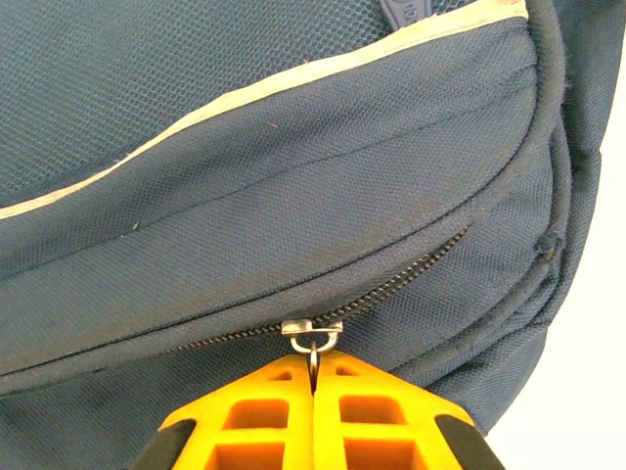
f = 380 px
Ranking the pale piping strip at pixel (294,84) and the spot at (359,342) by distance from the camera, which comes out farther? the spot at (359,342)
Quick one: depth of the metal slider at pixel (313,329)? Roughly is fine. 3 in
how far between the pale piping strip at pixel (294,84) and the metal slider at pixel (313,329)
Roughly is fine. 2 in
